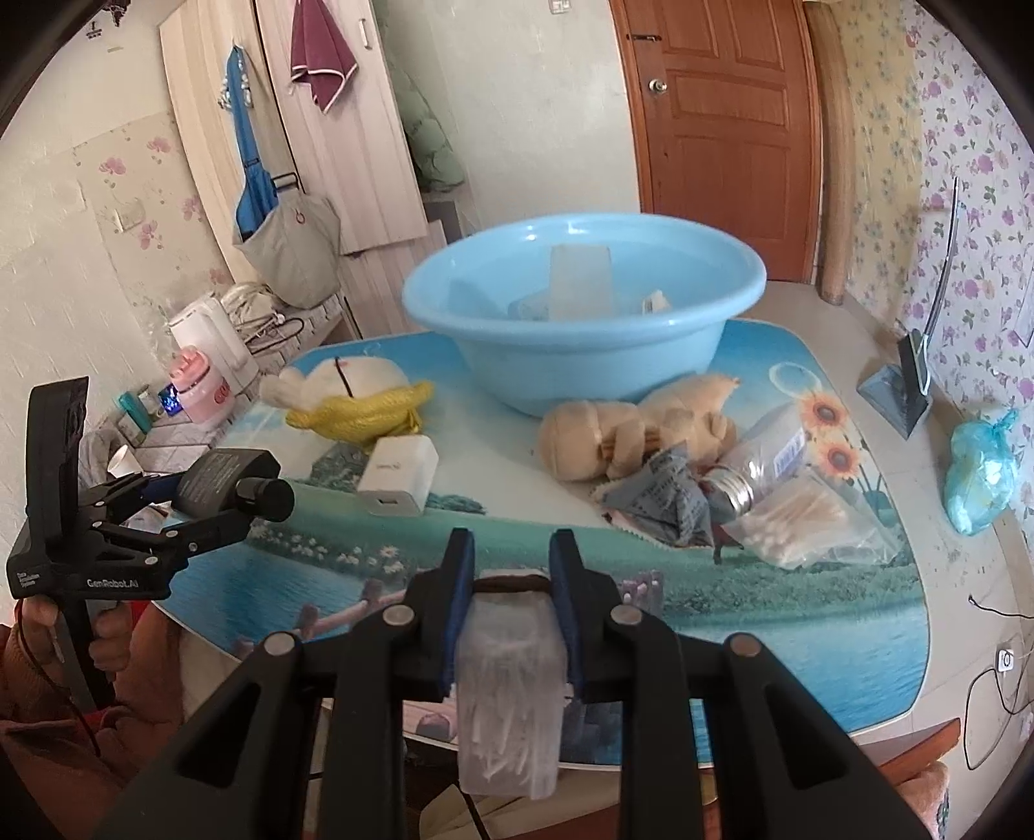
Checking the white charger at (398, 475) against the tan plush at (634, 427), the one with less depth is the tan plush.
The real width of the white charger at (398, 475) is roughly 1.6 inches.
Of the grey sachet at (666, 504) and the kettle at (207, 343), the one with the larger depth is the kettle.
